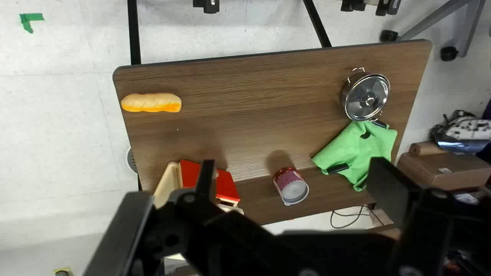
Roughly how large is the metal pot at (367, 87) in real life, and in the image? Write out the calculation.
Physical size ≈ 10.1 cm
Opposite edges: (355, 120), (373, 73)
Size in the image = √((373 − 355)² + (120 − 73)²) = 50 px
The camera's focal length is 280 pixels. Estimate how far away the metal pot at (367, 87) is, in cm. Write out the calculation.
Depth = focal length × physical size / size in the image = 280 × 10.1 / 50 = 56.6 cm
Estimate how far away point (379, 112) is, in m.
0.635
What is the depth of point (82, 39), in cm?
110.5
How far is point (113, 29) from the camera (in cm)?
110.9
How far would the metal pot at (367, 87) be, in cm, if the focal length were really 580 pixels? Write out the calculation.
Depth = focal length × physical size / size in the image = 580 × 10.1 / 50 = 117.2 cm
